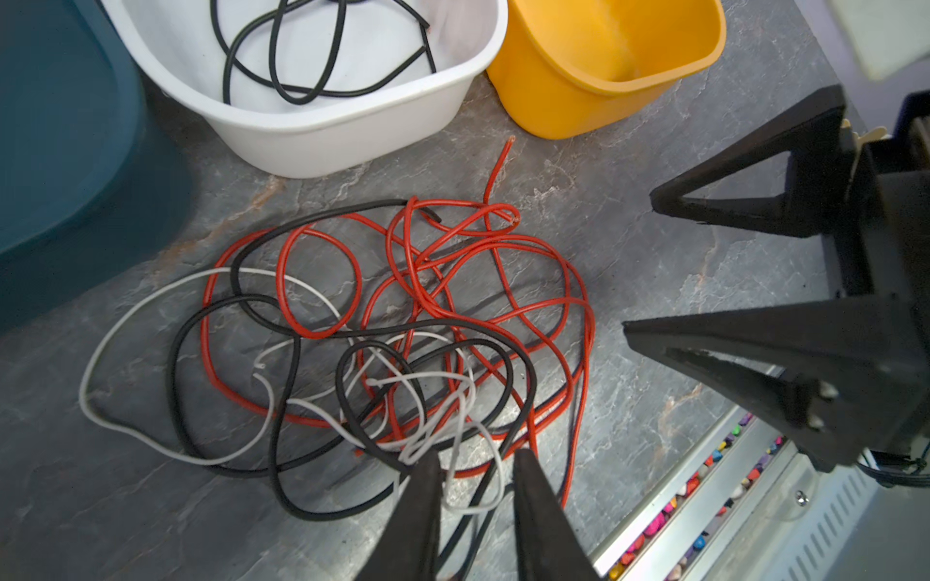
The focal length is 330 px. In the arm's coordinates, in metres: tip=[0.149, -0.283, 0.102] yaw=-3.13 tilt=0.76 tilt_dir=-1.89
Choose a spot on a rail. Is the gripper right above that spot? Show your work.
Rail: pixel (709, 483)
Where the gripper would land: (421, 431)
Error right in the image ~ 0.206 m
Error up in the image ~ -0.044 m
Image right, in the arm's axes = (cos(yaw), sin(yaw)) = (cos(-3.13), sin(-3.13)) = (-1.000, -0.012)
Image up, in the arm's axes = (-sin(yaw), cos(yaw)) = (0.012, -1.000)
Move = error right * image right + error up * image up = 0.206 * (-1.000, -0.012) + (-0.044) * (0.012, -1.000) = (-0.207, 0.042) m
Target = tip + move = (0.149, -0.283) + (-0.207, 0.042) = (-0.058, -0.241) m
Distance to move = sqrt((-0.207)**2 + 0.042**2) = 0.211 m
Lined up (within 0.02 m)? 0.211 >= 0.02, so no
